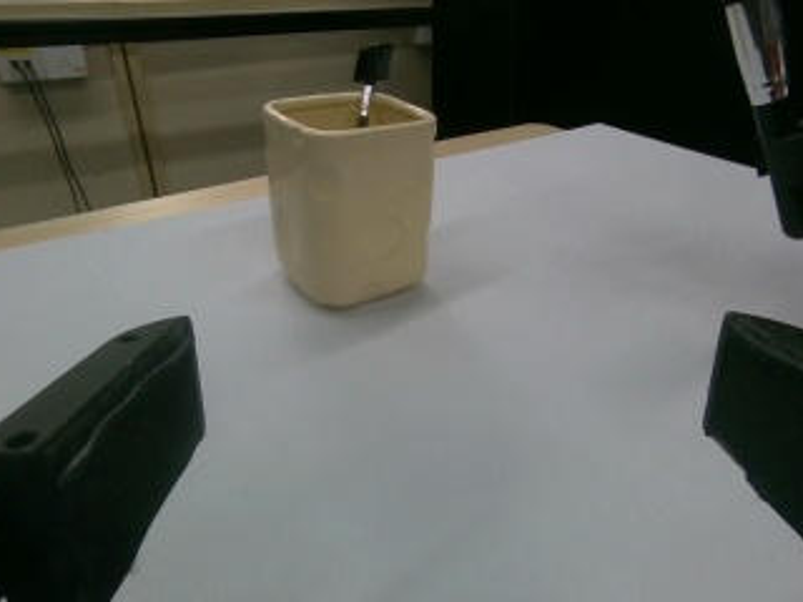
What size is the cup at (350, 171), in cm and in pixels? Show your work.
Physical span ≈ 13.4 cm
Endpoints: (350, 94), (350, 304)
Span in pixels = 304 − 94 = 210 px
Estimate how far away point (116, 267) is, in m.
0.37
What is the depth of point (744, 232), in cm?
44.7
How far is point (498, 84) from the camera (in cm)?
154.4
